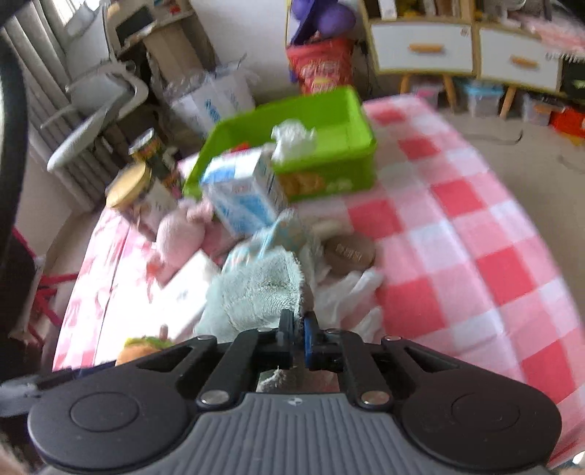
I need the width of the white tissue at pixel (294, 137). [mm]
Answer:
48 millimetres or so.
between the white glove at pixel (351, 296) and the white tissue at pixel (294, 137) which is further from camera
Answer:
The white tissue, it's more distant.
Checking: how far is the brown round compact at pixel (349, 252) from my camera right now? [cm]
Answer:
It's roughly 26.8 centimetres from the lens.
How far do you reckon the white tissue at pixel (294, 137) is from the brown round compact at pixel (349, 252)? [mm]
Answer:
My estimate is 147 millimetres.
